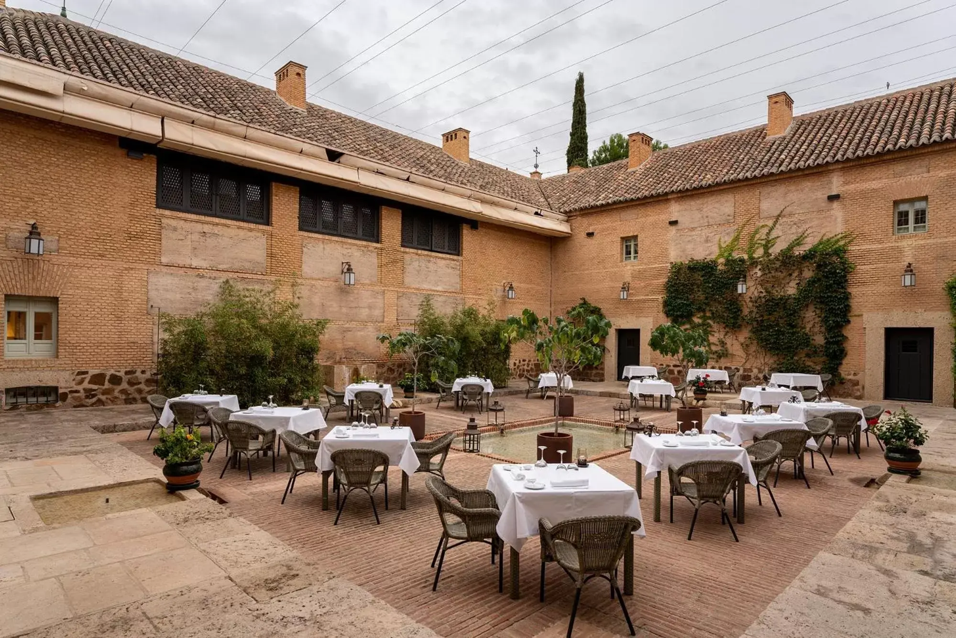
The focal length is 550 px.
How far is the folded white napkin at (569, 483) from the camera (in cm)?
432.4
